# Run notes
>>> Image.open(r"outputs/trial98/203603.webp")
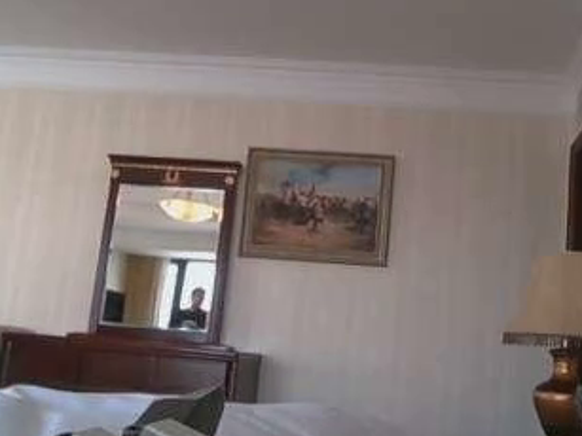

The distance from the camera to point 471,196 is 3.85 meters.
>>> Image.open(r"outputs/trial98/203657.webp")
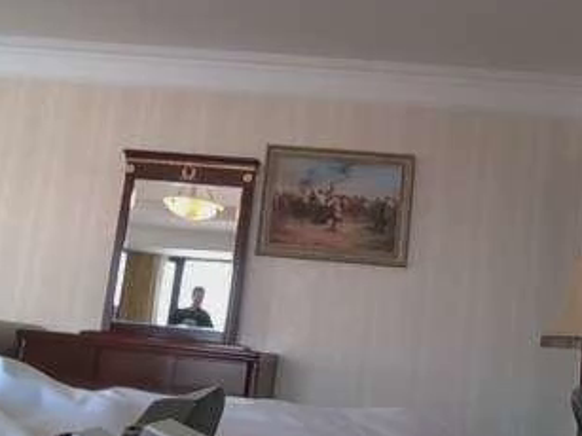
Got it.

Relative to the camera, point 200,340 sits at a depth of 3.86 meters.
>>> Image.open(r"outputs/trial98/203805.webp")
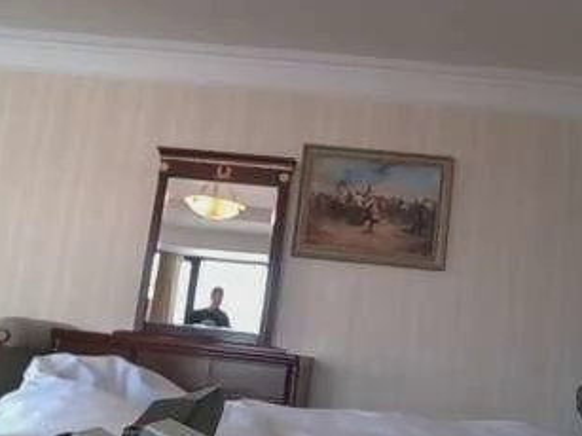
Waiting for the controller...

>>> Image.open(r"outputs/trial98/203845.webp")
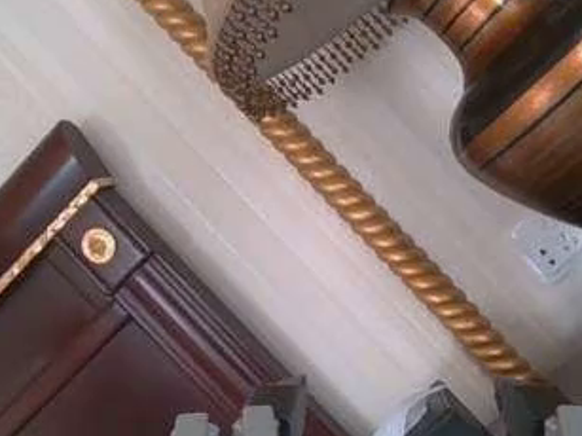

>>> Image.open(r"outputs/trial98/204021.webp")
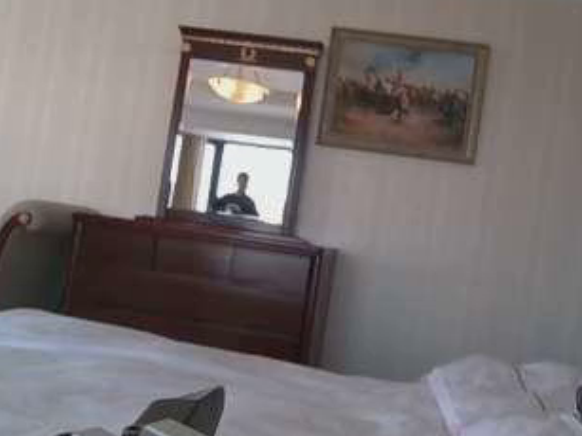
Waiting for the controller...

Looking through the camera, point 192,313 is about 3.33 meters away.
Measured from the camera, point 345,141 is 3.71 meters away.
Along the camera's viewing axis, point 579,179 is 3.51 meters out.
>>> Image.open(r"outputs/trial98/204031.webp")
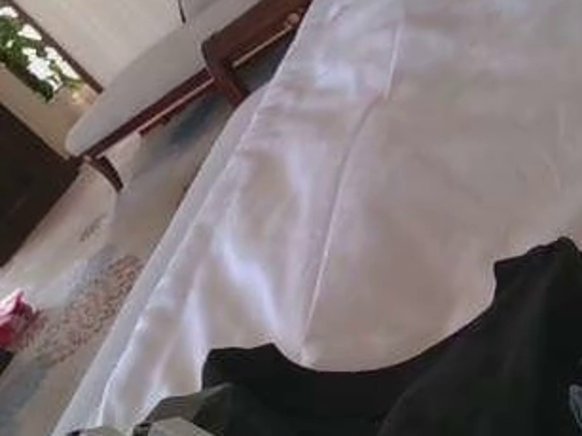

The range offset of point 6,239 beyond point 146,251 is 1.77 meters.
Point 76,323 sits 2.94 meters from the camera.
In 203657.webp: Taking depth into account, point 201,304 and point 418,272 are 1.13 meters apart.
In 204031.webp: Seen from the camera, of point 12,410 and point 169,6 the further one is point 169,6.
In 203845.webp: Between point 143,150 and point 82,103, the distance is 0.13 meters.
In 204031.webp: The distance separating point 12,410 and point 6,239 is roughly 2.21 meters.
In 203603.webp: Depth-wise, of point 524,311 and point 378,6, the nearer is point 524,311.
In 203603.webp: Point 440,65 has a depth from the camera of 3.92 meters.
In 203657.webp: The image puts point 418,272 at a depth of 3.80 meters.
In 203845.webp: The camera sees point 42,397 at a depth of 1.20 meters.
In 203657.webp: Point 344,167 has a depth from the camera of 3.96 meters.
